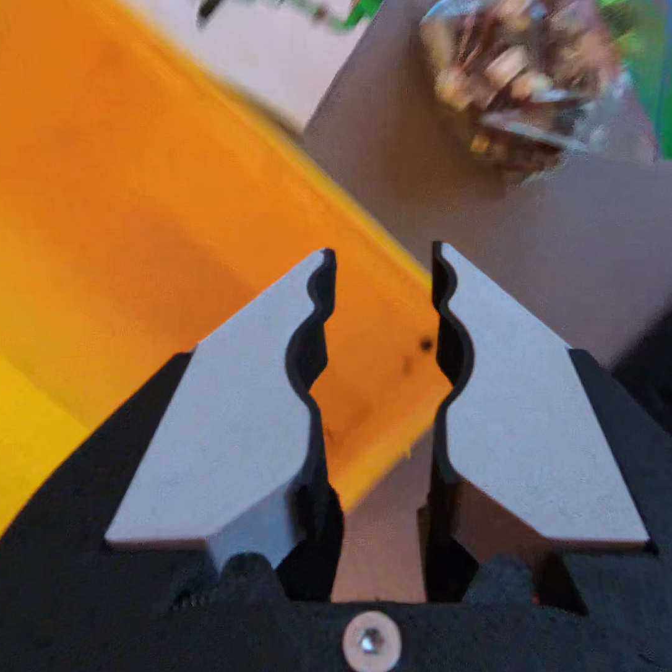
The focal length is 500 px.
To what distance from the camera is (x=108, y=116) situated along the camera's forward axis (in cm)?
29.9

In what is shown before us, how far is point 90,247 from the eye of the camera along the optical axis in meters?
0.310

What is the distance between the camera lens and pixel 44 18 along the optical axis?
0.828 feet

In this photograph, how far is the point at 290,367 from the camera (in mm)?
93

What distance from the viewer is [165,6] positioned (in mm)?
289

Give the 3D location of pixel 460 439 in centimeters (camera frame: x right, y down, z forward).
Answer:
(2.0, 1.5, 7.6)

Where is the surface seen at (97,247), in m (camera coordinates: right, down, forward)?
(-0.138, -0.055, 0.309)

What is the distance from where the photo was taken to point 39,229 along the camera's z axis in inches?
12.19

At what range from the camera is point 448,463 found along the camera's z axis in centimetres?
7.3

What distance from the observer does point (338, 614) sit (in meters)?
0.055

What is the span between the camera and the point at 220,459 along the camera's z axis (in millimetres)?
78
